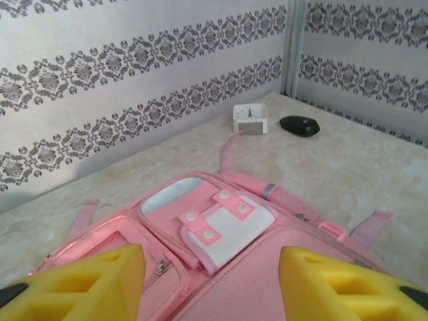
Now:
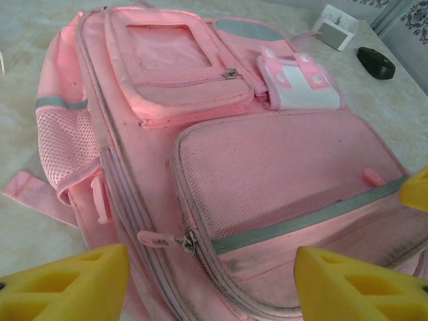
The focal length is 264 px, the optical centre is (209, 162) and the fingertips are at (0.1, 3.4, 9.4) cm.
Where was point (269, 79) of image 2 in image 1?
[197, 247]
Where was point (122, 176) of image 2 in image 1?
out of view
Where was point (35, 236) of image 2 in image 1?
out of view
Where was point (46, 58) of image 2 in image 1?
out of view
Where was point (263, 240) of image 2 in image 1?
out of view
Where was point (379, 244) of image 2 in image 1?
out of view
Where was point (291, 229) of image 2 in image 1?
out of view
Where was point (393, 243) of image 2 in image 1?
out of view
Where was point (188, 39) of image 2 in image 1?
[123, 241]
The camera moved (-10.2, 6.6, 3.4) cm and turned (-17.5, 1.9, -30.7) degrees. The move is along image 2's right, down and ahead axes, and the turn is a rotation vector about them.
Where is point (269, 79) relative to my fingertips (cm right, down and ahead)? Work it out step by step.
Same point in image 1: (197, 247)
Lens distortion: small
Corrected for the turn = (197, 247) rotated by (17.5, -1.9, 30.7) degrees = (170, 148)
Shift in x = 170 - 269 = -99 px
Pixels from centre = 170 - 209 = -39 px
Depth = (focal length × move right - pixels from centre × move ahead) / shift = (264 × (-10.2) - (-39) × 3.4) / (-99) = (-2692.8 - (-132.6)) / (-99) = -2560.2 / (-99) = 25.9 cm
Right of the camera = (x - centre x) × depth / focal length = (269 - 209) × 25.9 / 264 = 5.9 cm
Down from the camera = (y - centre y) × depth / focal length = (79 - 162) × 25.9 / 264 = -8.1 cm
From the fingertips = (right, down, depth) - fingertips = (5.9, -8.1, 25.9) - (0.1, 3.4, 9.4) = (5.8, -11.5, 16.5) cm
Between the fingers? no
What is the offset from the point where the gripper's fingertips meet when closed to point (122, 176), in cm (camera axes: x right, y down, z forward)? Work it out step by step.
Same point in image 1: out of view, so can't triangulate
Estimated depth ≈ 19.1 cm
Right of the camera = (x - centre x) × depth / focal length = (122 - 209) × 19.1 / 264 = -6.3 cm
Down from the camera = (y - centre y) × depth / focal length = (176 - 162) × 19.1 / 264 = 1.0 cm
From the fingertips = (right, down, depth) - fingertips = (-6.3, 1.0, 19.1) - (0.1, 3.4, 9.4) = (-6.4, -2.4, 9.7) cm
Between the fingers? no
